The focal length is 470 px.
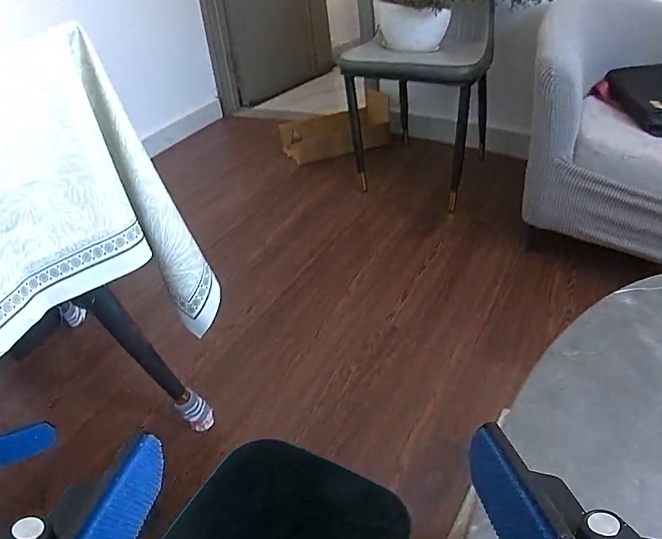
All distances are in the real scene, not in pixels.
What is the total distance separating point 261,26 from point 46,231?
2146mm

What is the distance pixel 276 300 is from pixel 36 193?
735mm

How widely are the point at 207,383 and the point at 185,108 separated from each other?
1577 mm

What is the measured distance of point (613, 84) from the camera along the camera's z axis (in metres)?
1.057

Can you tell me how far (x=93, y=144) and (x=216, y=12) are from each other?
1.893 m

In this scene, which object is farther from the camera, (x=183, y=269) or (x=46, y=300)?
(x=183, y=269)

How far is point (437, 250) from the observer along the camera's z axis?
1202 mm

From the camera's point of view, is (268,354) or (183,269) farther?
(268,354)

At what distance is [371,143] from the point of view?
1719 mm

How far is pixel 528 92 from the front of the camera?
142.9 cm

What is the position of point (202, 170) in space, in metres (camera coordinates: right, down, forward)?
(-0.495, -0.388, 1.753)

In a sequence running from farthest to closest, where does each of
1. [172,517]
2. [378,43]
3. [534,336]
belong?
[378,43] → [534,336] → [172,517]

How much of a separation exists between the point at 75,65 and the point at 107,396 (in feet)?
2.429

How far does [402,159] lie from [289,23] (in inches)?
50.14

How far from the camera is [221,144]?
195.0cm

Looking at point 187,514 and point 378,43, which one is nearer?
point 187,514

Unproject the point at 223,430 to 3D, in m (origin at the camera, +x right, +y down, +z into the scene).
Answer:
(-0.202, 0.300, 0.828)

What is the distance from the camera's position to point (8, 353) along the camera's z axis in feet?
3.381

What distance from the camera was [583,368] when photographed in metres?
0.245

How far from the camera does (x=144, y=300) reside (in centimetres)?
115.8

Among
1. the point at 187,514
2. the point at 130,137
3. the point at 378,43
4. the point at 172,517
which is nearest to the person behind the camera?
the point at 187,514

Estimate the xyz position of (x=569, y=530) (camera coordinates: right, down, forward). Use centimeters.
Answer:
(4.7, 5.0, 7.3)

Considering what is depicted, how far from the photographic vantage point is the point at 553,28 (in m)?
0.871
